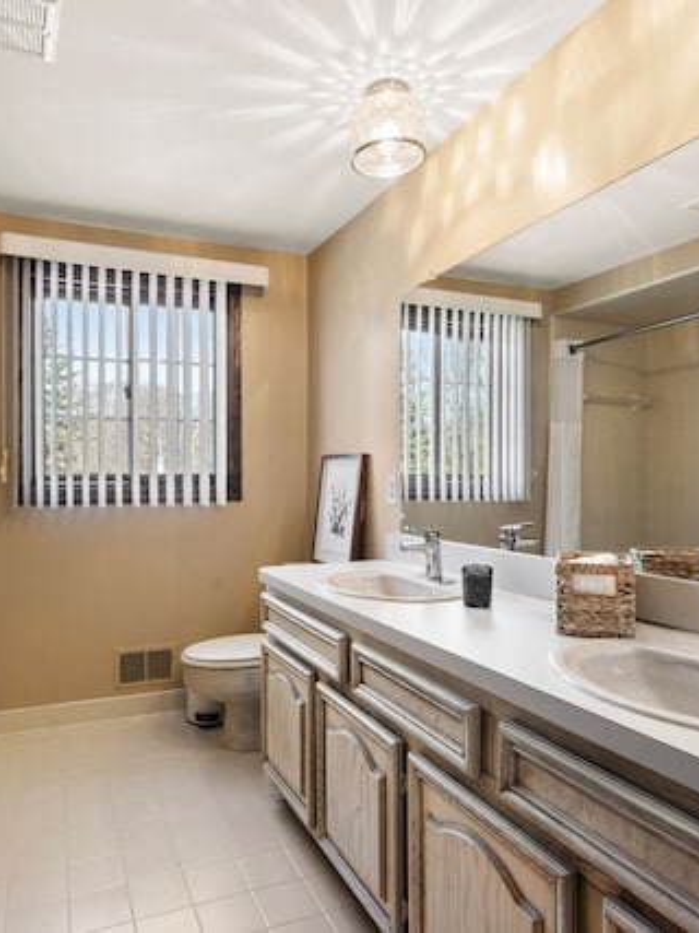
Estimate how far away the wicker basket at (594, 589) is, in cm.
142.2
